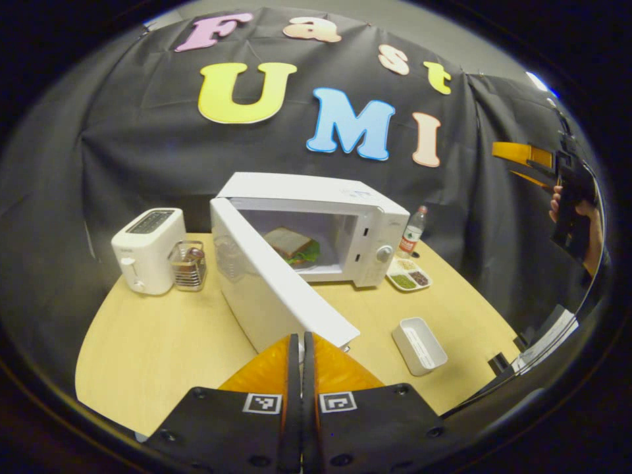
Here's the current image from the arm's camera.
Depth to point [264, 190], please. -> 45.5 cm
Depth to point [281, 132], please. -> 65.9 cm
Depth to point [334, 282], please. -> 60.1 cm
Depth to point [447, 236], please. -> 104.2 cm
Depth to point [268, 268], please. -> 20.2 cm
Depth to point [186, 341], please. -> 32.7 cm
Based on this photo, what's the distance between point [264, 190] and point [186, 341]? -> 41.8 cm
